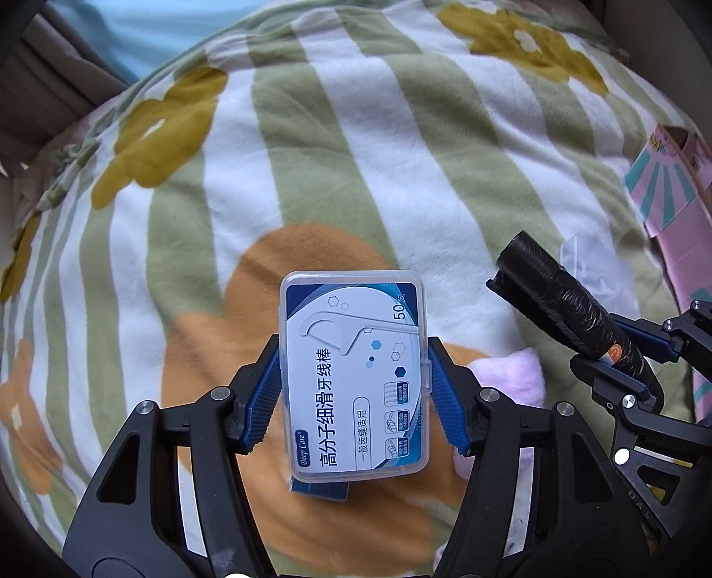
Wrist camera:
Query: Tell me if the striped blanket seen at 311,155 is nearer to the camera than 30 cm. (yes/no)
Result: yes
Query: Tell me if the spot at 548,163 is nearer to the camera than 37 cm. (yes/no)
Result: yes
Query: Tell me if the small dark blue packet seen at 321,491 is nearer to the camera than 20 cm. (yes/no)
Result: yes
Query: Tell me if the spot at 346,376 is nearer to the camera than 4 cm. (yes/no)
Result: no
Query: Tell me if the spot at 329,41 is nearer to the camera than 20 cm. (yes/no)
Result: no
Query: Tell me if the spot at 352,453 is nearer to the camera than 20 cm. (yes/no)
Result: yes
